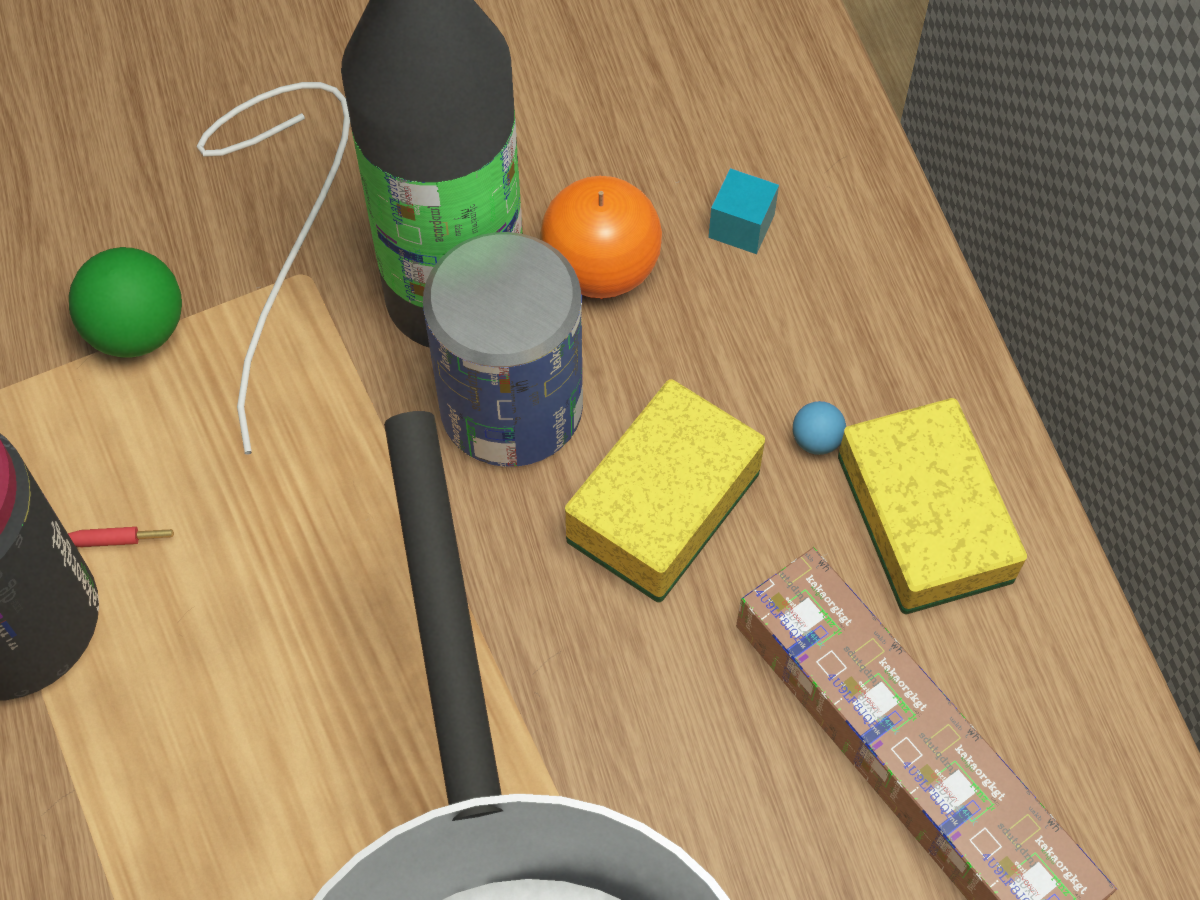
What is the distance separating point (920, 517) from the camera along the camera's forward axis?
883mm

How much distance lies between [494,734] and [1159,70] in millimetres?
568

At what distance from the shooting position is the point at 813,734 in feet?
2.839

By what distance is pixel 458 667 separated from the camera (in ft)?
2.455

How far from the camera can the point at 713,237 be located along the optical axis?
3.260ft

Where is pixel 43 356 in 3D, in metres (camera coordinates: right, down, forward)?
(-0.293, -0.049, 0.961)

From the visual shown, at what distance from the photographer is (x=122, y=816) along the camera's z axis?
33.33 inches

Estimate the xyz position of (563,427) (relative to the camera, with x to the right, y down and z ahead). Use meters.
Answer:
(-0.018, -0.011, 0.914)

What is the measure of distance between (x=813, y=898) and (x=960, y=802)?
81 mm

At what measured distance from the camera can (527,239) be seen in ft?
2.832

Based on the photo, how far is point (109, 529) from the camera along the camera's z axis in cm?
90.5

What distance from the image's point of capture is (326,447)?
0.936 metres

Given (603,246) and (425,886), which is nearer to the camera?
(425,886)

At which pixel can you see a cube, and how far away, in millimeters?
(743, 211), 970 millimeters

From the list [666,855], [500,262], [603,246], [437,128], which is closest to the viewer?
[666,855]

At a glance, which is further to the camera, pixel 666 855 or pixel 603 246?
pixel 603 246

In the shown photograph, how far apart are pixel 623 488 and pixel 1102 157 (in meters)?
0.487

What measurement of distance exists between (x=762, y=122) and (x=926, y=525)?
0.276 metres
